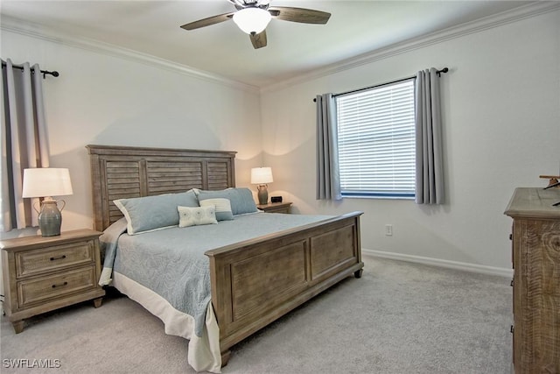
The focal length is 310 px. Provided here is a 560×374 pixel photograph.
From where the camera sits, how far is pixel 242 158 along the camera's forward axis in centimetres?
488

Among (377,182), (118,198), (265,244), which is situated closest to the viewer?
(265,244)

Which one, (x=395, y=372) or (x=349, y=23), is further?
(x=349, y=23)

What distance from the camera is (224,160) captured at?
446 centimetres

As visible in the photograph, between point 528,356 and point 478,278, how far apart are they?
2.20 meters

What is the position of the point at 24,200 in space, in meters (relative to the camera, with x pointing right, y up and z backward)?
(-2.24, -0.12, -2.71)

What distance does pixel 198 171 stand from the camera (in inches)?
161

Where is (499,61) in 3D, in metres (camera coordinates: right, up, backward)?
(2.19, 1.25, -3.09)

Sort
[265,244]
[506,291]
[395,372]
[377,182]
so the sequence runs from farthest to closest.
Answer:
[377,182], [506,291], [265,244], [395,372]

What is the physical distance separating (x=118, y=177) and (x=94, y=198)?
0.32 metres

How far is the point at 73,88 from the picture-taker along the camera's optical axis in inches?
123

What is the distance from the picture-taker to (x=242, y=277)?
201 centimetres

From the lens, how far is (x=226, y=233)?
265 centimetres

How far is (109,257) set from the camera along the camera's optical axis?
9.25 ft

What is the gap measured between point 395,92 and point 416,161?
90 cm

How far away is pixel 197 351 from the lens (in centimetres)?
176

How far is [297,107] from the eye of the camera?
470 cm

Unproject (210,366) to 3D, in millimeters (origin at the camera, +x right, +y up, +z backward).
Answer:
(-401, -1034, -1780)

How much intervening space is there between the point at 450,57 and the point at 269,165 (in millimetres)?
2897

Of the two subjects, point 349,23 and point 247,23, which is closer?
point 247,23

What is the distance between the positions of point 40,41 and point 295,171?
3330 millimetres

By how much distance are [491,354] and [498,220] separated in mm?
1777

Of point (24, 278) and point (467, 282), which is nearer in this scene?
point (24, 278)
